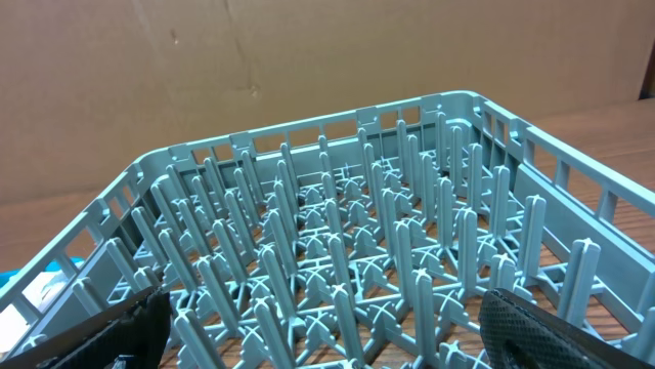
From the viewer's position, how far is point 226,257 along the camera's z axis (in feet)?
1.064

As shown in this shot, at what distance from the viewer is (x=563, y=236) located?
0.297m

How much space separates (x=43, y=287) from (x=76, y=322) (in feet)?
0.400

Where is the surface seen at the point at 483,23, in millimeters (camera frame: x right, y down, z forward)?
(249, -250, 515)

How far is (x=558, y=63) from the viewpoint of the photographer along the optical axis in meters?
0.542

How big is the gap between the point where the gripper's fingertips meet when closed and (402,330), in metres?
0.203

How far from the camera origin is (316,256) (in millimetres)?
374

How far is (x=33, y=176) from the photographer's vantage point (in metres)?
0.666

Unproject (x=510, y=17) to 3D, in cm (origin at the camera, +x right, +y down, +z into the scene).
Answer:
(28.8, -25.6, 51.0)

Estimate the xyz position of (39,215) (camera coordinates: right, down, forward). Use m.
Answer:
(-0.539, 0.062, 0.621)

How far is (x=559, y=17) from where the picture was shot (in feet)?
1.671

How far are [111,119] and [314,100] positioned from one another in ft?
1.230

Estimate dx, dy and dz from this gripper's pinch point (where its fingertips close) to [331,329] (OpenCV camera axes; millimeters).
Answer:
(6, 88, 182)

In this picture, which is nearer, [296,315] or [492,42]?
[296,315]

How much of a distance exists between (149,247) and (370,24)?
44.9 cm

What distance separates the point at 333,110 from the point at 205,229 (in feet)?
0.963

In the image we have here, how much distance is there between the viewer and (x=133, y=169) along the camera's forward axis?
44.9 cm

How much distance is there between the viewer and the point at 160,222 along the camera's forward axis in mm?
471

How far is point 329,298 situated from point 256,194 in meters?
0.243

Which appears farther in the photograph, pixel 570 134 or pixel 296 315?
pixel 570 134

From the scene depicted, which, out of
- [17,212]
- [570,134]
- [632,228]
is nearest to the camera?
[632,228]

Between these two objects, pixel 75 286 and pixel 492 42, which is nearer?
pixel 75 286

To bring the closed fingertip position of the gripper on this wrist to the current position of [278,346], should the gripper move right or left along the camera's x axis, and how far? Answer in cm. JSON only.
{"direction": "left", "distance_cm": 3.1}

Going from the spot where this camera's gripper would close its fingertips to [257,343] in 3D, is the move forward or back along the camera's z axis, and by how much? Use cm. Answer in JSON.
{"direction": "forward", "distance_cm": 16.5}

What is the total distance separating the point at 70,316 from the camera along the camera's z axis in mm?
298

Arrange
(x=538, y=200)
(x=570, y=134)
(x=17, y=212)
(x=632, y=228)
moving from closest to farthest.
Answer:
(x=538, y=200), (x=632, y=228), (x=570, y=134), (x=17, y=212)

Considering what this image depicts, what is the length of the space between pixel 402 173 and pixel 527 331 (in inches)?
16.19
